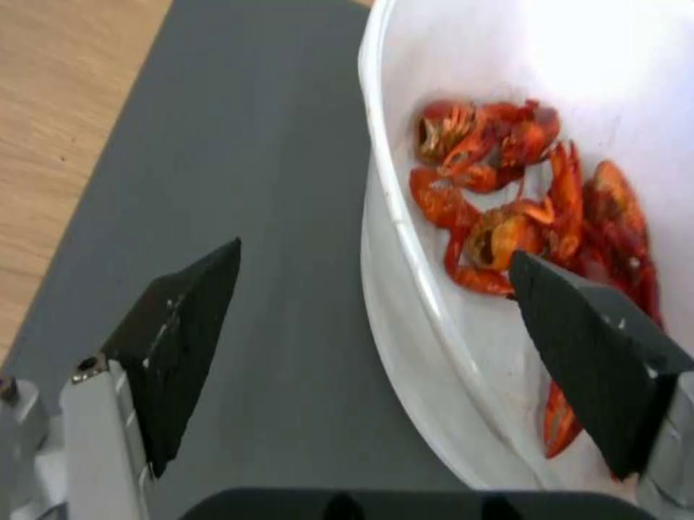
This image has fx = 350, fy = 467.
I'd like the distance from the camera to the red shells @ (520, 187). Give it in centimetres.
That's 21.9 centimetres.
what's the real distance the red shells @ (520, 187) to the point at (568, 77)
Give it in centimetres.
My estimate is 5.8 centimetres.
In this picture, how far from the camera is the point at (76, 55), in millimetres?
About 211 millimetres.
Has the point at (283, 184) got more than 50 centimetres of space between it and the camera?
No
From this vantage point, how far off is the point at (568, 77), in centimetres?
It's roughly 21.7 centimetres from the lens.
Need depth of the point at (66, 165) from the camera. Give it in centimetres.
18.6 centimetres or so.
